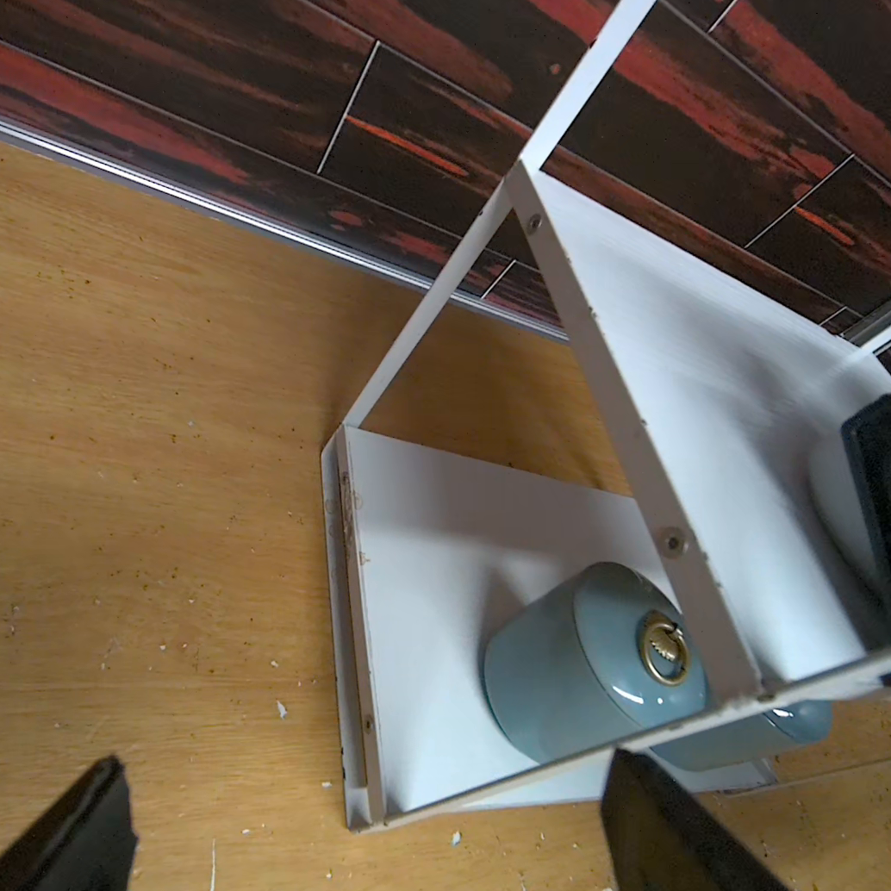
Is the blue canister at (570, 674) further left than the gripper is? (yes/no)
no

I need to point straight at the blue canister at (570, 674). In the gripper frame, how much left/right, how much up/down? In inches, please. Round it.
The gripper should go 4 in to the right and 4 in down.

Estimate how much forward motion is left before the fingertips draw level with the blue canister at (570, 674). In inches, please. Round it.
Something like 5 in.

